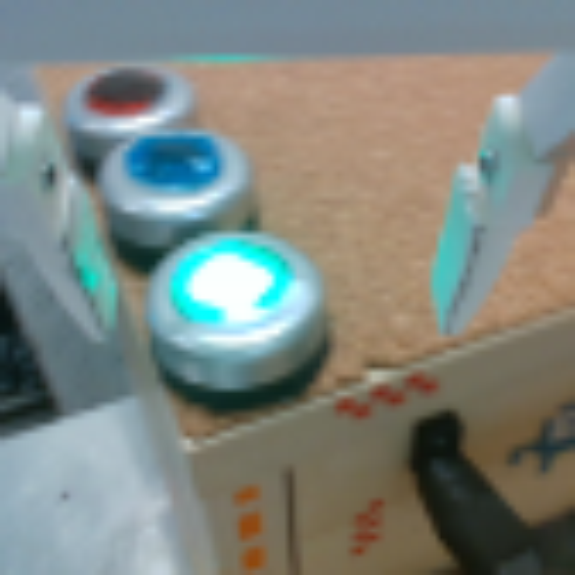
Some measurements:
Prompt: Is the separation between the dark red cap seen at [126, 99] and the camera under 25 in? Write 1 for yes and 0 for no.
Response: 1

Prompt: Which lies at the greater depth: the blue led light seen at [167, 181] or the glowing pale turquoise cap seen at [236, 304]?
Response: The blue led light

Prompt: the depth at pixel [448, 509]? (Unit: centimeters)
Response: 30.5 cm

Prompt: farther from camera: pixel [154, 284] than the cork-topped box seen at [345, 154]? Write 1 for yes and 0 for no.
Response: 0

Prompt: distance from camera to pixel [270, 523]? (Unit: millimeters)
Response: 323 mm

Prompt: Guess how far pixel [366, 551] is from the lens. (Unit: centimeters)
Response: 37.6 cm

